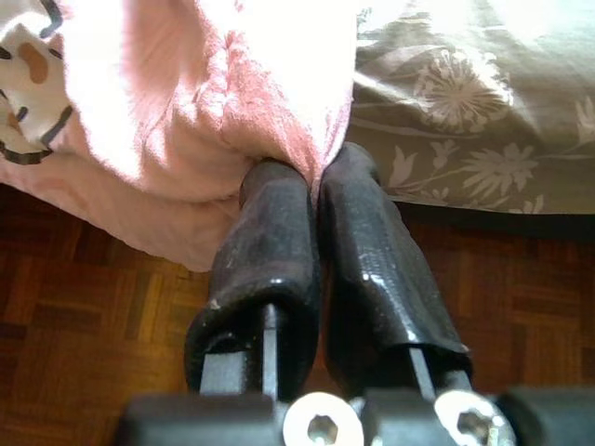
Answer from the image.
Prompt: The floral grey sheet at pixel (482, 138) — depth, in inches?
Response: 15.3

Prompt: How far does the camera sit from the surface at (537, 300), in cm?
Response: 82.7

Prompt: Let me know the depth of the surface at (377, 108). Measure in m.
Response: 0.375

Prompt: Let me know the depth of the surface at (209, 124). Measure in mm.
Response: 83

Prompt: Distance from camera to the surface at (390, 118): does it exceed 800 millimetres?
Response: No

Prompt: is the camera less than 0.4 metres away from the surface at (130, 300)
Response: No

